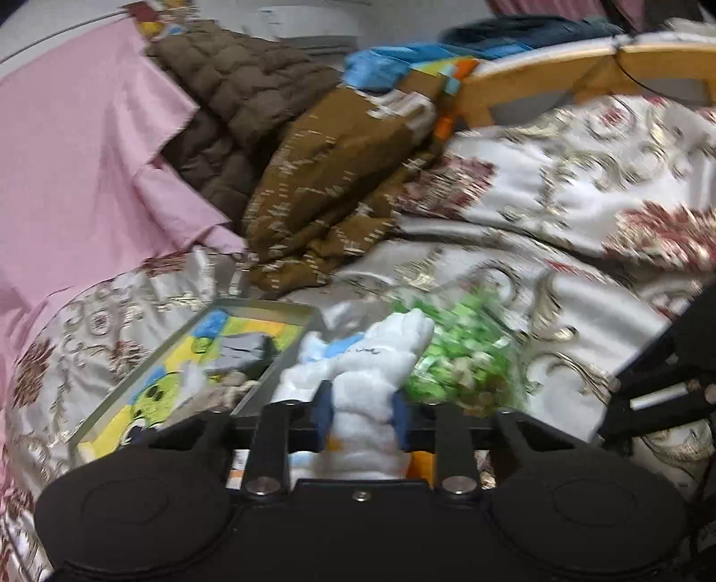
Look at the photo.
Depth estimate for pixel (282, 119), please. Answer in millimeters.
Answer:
599 mm, roughly.
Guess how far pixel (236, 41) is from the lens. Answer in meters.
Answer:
About 0.590 m.
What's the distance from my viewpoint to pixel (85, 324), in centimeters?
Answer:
Estimated at 45.3 cm.
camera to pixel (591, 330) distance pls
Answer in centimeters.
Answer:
Roughly 20.9 cm from the viewpoint.
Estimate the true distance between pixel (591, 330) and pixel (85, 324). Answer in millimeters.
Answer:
Best guess: 719 mm.
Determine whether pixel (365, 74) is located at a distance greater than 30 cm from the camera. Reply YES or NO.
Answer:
YES
